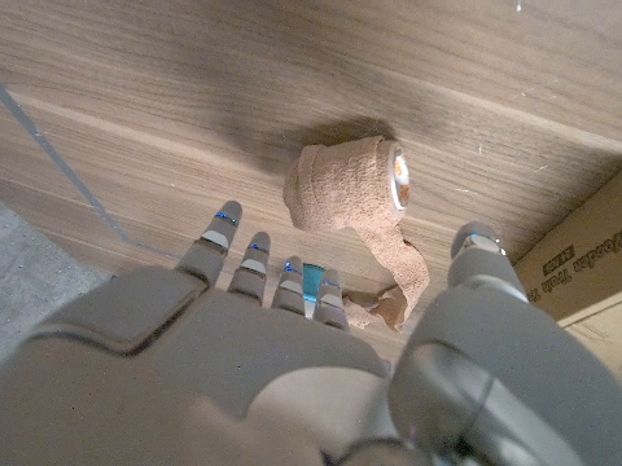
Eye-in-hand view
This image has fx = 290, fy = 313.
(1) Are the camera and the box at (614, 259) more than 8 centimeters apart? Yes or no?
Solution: Yes.
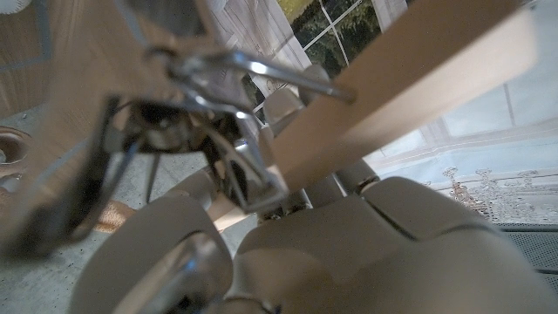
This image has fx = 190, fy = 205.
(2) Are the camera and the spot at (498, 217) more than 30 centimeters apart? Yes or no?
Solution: Yes.
